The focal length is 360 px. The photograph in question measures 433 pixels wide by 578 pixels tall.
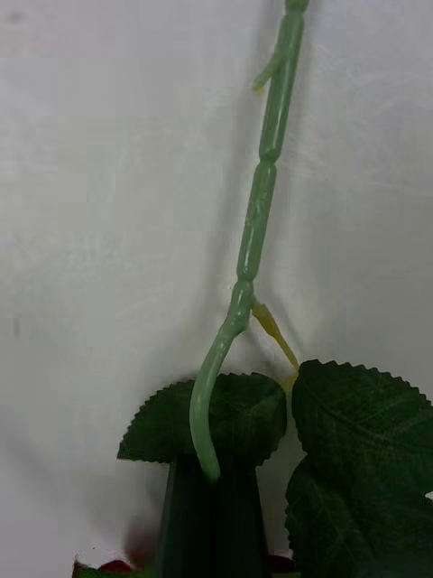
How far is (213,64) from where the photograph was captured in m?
0.092

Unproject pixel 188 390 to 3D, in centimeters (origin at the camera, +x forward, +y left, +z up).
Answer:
(10.6, 0.8, -3.0)

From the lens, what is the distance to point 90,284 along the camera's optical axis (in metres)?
0.103

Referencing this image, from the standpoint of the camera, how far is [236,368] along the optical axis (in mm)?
112

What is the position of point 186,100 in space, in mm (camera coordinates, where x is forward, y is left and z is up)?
(93, 7, 50)

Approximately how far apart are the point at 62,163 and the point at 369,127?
0.085 m

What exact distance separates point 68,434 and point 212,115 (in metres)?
0.107

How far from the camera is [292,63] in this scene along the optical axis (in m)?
0.093

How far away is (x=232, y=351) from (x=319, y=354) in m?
0.028

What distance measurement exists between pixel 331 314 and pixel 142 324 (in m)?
0.058

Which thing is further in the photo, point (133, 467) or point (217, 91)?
point (133, 467)

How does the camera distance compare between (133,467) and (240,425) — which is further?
(133,467)

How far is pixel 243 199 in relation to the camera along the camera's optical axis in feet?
0.328

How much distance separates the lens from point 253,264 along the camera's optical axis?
105 millimetres

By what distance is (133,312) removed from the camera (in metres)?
0.106

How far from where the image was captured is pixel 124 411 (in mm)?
113

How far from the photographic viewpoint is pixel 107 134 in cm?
9.4

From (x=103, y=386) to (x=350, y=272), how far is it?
0.084 metres

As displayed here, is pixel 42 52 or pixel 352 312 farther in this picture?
pixel 352 312

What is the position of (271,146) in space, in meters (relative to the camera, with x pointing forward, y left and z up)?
(0.097, -0.016, 0.039)

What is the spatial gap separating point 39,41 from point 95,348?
3.26 inches
